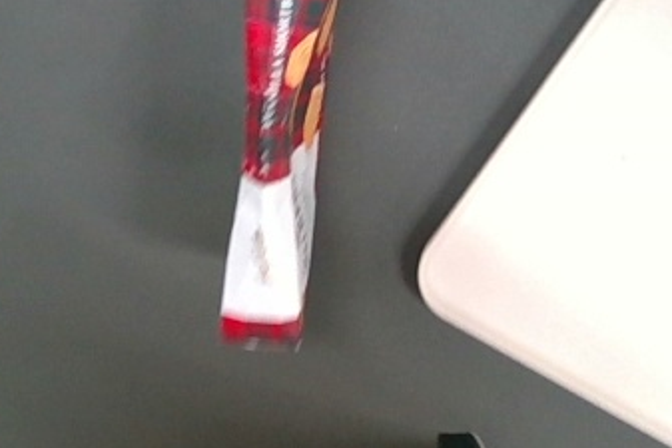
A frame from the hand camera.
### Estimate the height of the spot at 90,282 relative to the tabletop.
0.000 m

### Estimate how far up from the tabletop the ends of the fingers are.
0.305 m

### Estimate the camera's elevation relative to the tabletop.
0.441 m

